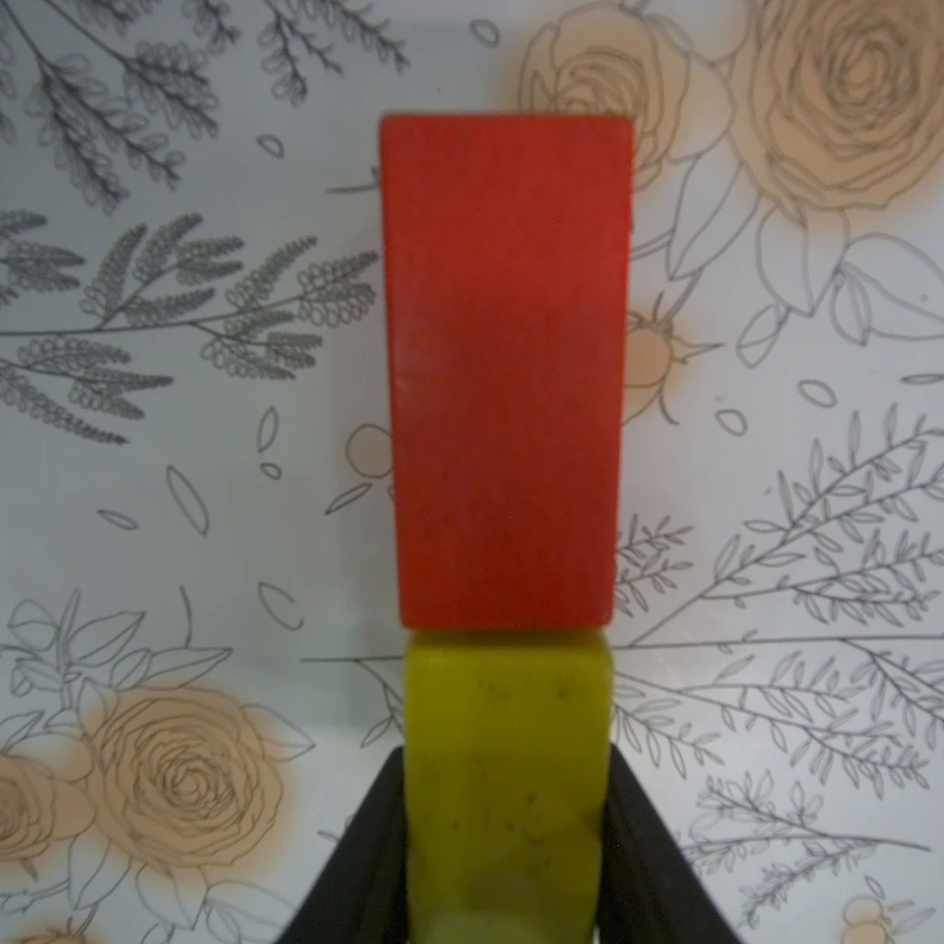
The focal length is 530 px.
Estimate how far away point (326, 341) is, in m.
0.092
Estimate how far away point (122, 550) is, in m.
0.100
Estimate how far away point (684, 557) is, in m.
0.101
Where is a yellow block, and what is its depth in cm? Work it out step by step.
Location: (506, 696)
Edge pixels: (405, 787), (606, 787)
Size in pixels = 606 − 405 = 201 px
True size ≈ 2.8 cm
Distance = focal length × true size / size in pixels = 530 × 2.8 / 201 = 7.4 cm
